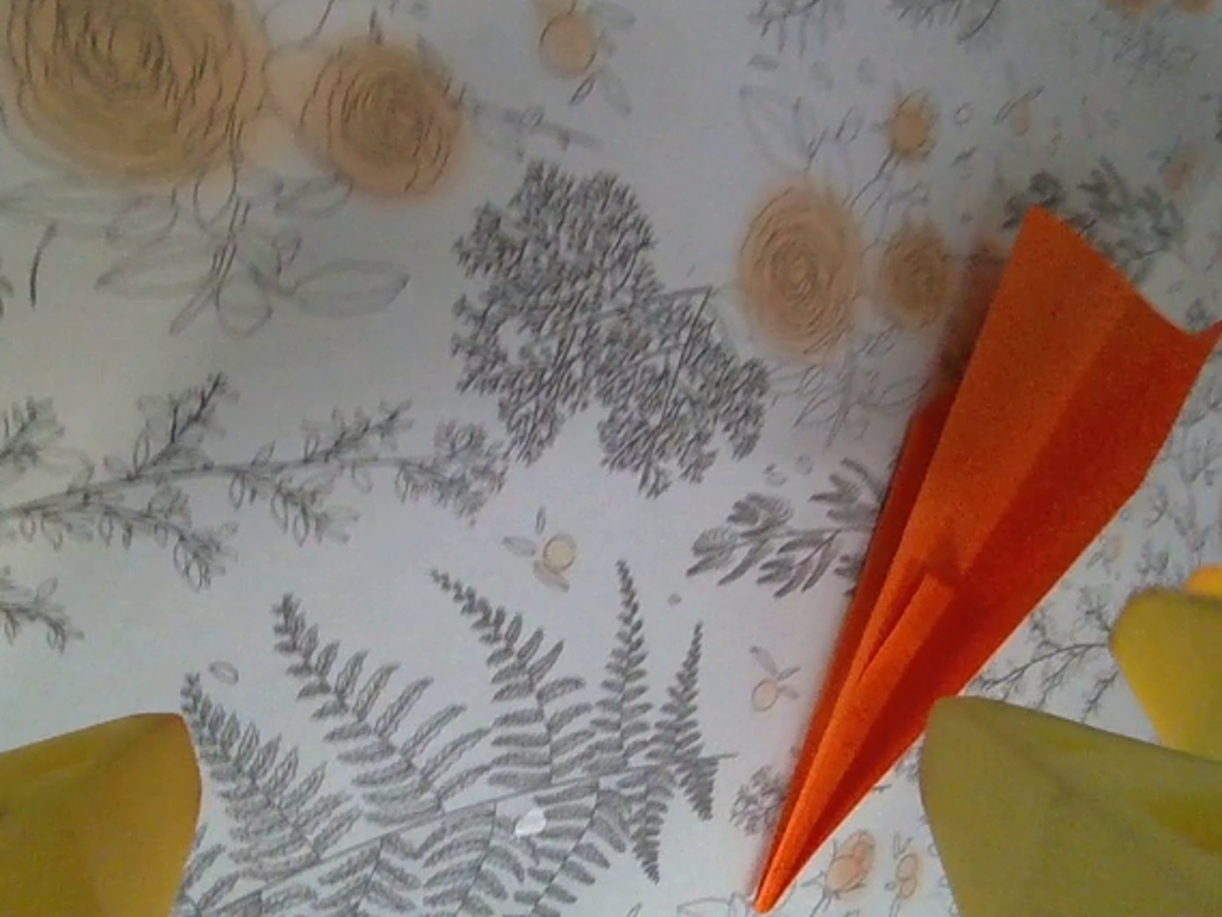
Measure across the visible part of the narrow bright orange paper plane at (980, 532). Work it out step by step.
Real span: about 20.1 cm
Edges: (768, 909), (1125, 277)
Span in the image = sqrt((1125 - 768)^2 + (909 - 277)^2) = 726 px
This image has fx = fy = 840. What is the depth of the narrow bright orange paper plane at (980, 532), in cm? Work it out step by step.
Distance from the camera = focal length * real span / span in the image = 840 * 20.1 / 726 = 23.3 cm
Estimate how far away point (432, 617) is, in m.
0.16
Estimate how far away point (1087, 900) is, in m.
0.07
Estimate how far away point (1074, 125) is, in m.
0.25
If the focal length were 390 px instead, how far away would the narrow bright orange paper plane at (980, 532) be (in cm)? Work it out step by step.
Distance from the camera = focal length * real span / span in the image = 390 * 20.1 / 726 = 10.8 cm
